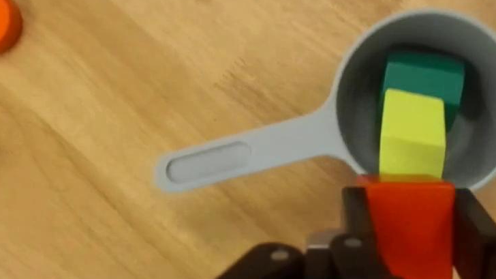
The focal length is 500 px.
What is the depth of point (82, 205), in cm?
28.6
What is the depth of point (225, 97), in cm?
28.4
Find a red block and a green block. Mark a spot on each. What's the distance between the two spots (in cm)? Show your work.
Red block: pixel (412, 233), depth: about 16.0 cm
Green block: pixel (424, 77), depth: about 23.8 cm
Offset in the image plane: about 6.7 cm
Depth offset = 23.8 - 16.0 = 7.8 cm
Distance = sqrt(offset in the image plane^2 + depth offset^2) = sqrt(6.7^2 + 7.8^2) = 10.3 cm
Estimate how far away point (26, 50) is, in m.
0.288
